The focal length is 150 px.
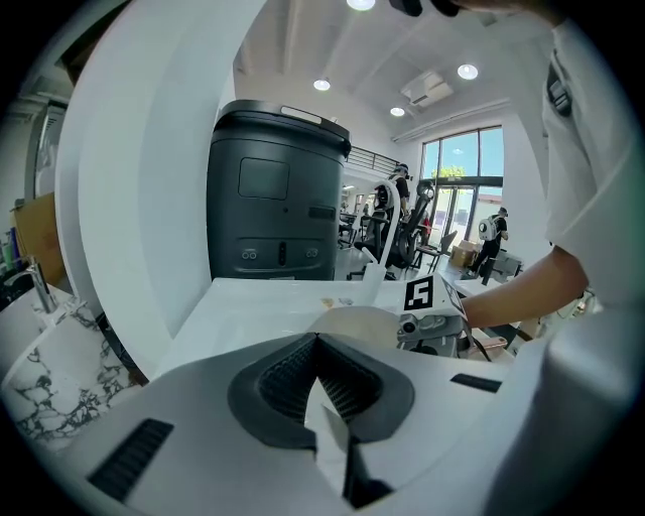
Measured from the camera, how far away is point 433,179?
4.038 meters

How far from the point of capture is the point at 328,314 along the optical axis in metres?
0.341

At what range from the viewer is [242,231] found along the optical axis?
446 millimetres

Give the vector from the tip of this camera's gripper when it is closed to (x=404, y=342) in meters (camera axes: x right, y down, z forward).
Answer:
(0.117, 0.068, 0.079)

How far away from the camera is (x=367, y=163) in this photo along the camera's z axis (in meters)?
4.852

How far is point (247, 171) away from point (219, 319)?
404 millimetres

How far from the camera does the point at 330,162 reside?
0.494 metres

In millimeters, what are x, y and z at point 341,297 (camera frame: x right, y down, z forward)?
(64, 111, 424)

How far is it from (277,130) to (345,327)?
588 millimetres

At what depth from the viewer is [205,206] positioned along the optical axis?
1.099 ft

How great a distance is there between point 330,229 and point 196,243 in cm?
44.7

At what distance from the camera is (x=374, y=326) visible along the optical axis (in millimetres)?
358

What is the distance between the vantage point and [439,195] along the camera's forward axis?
395.8 centimetres

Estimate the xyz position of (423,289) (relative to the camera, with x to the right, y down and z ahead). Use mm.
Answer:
(152, 45, 193)

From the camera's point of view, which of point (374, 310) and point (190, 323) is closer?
point (190, 323)

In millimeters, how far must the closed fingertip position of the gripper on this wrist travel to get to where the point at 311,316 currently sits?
251

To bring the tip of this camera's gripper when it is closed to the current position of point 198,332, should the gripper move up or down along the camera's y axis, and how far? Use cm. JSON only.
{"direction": "down", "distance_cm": 8.2}

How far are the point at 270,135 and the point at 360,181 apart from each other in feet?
17.988

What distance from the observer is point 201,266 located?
1.113ft

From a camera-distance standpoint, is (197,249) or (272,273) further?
(272,273)

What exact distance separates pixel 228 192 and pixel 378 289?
0.515 m

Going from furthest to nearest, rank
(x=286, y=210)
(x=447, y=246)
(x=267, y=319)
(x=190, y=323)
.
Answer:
1. (x=447, y=246)
2. (x=286, y=210)
3. (x=267, y=319)
4. (x=190, y=323)

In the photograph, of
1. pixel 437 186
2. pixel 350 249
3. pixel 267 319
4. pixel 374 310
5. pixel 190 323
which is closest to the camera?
pixel 190 323

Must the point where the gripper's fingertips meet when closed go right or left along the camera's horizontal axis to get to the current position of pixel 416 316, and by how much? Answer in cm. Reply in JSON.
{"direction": "right", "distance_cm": 12.9}

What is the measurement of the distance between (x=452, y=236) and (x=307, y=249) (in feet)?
7.428

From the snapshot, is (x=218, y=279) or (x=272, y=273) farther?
(x=272, y=273)

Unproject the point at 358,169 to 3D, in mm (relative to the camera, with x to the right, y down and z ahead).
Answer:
(1401, -3169, 4871)
